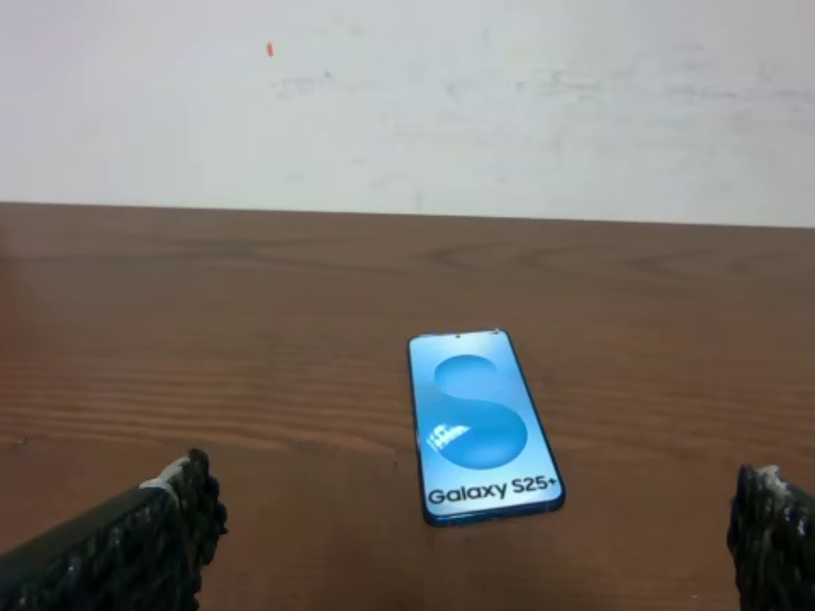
If the hand keeps moving straight where it points, how far until the fingertips are level with the phone? approx. 16.0 cm
How far to the side of the end effector does the phone lie? right 0.5 cm
